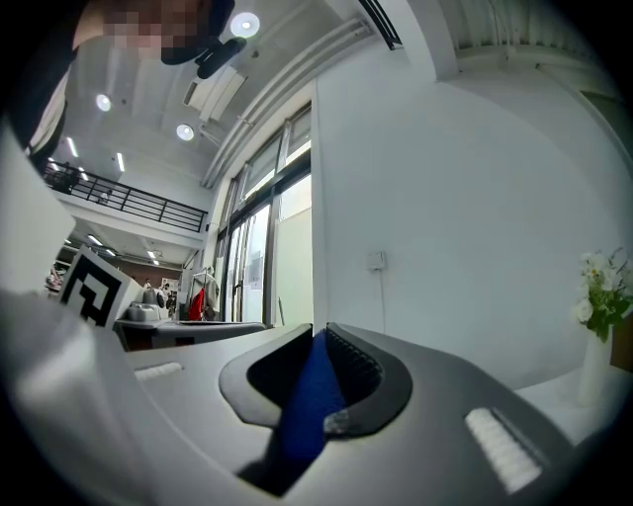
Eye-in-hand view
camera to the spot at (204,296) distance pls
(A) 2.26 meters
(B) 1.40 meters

A

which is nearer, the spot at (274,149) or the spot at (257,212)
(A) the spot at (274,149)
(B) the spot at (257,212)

B

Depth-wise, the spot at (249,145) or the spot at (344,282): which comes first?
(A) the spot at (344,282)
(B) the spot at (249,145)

A

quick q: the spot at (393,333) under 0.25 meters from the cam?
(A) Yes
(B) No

B

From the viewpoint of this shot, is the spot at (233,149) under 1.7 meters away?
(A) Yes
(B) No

B

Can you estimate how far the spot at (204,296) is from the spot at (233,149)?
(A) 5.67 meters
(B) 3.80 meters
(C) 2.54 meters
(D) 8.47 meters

B

